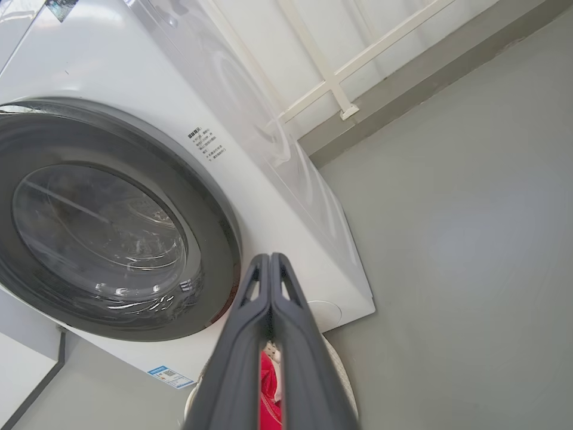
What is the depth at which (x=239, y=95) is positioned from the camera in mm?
572

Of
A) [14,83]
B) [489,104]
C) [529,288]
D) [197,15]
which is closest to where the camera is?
[14,83]

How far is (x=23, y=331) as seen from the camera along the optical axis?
152.1cm

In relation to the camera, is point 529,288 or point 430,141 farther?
point 430,141

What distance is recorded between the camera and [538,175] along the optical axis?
26.32 inches

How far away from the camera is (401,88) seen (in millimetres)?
1239

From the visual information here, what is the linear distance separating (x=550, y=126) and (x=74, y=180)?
1023 millimetres

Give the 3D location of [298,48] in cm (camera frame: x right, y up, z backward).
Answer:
(4.6, 70.3, -129.6)

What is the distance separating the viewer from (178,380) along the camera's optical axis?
2.497 ft

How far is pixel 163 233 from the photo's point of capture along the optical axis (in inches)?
20.26

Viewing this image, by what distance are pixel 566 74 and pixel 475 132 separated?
260 millimetres

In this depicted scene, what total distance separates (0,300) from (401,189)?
2237mm

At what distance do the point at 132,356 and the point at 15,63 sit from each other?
2.172ft

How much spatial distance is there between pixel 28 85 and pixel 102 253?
0.32 metres

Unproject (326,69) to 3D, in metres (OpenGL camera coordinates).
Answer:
(0.161, 0.602, -1.281)

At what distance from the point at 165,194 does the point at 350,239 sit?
1.730 feet

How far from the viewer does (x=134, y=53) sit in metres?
0.35

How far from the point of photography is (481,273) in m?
0.58

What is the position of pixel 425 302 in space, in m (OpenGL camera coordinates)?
(0.280, -0.178, -0.605)

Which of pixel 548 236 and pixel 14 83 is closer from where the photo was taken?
pixel 14 83

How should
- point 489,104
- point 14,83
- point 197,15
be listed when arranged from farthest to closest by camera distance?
point 489,104 → point 197,15 → point 14,83

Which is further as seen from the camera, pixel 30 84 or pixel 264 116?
pixel 264 116

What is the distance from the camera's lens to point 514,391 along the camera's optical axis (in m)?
0.42
